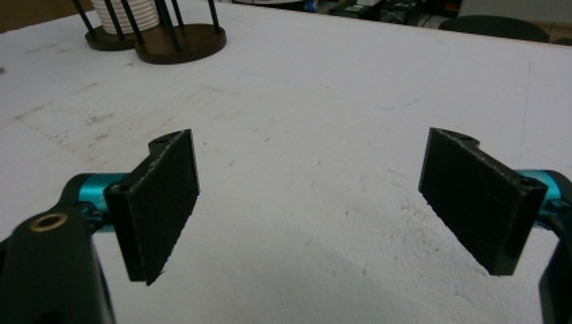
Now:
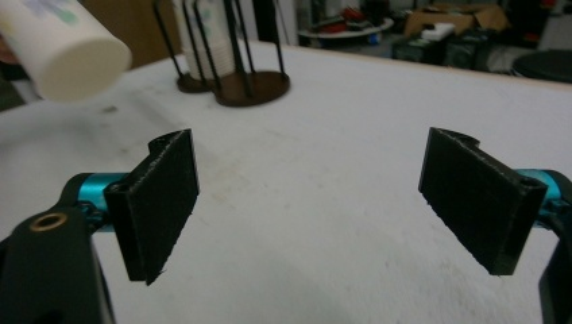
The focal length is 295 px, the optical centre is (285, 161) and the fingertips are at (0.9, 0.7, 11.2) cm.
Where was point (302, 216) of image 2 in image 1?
[250, 172]
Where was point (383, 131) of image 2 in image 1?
[331, 82]
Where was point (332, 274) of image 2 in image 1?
[289, 230]
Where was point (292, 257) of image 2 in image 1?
[241, 217]
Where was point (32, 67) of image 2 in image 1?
out of view
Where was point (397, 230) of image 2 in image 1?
[353, 177]
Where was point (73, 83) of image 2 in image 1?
out of view
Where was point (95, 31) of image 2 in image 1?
out of view
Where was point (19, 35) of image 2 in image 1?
out of view
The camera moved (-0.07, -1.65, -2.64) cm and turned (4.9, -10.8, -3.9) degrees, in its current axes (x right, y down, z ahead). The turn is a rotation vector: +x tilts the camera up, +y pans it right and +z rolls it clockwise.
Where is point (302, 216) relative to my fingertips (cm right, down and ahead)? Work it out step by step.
In image 1: (250, 172)
Lens distortion: small
With the camera's turn undone = (250, 172) rotated by (-4.9, 10.8, 3.9) degrees = (304, 197)
Shift in y = 197 - 216 = -19 px
Pixels from centre = 197 - 161 = 36 px
Depth = (focal length × move down - pixels from centre × move ahead) / shift = (295 × (-1.65) - 36 × (-2.64)) / (-19) = (-486.75 - (-95.04)) / (-19) = -391.71 / (-19) = 20.6 cm
Right of the camera = (x - centre x) × depth / focal length = (302 - 285) × 20.6 / 295 = 1.2 cm
Down from the camera = (y - centre y) × depth / focal length = (216 - 161) × 20.6 / 295 = 3.8 cm
From the fingertips = (right, down, depth) - fingertips = (1.2, 3.8, 20.6) - (0.9, 0.7, 11.2) = (0.3, 3.1, 9.4) cm
If I closed now, would that point be between the fingertips? no
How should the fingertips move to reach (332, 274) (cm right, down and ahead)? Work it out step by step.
In image 1: (289, 230)
Lens distortion: small
With the camera's turn undone = (289, 230) rotated by (-4.9, 10.8, 3.9) degrees = (340, 261)
Shift in y = 261 - 274 = -13 px
Pixels from centre = 261 - 161 = 100 px
Depth = (focal length × move down - pixels from centre × move ahead) / shift = (295 × (-1.65) - 100 × (-2.64)) / (-13) = (-486.75 - (-264)) / (-13) = -222.75 / (-13) = 17.1 cm
Right of the camera = (x - centre x) × depth / focal length = (332 - 285) × 17.1 / 295 = 2.7 cm
Down from the camera = (y - centre y) × depth / focal length = (274 - 161) × 17.1 / 295 = 6.6 cm
From the fingertips = (right, down, depth) - fingertips = (2.7, 6.6, 17.1) - (0.9, 0.7, 11.2) = (1.8, 5.9, 5.9) cm
If I closed now, would that point be between the fingertips? no
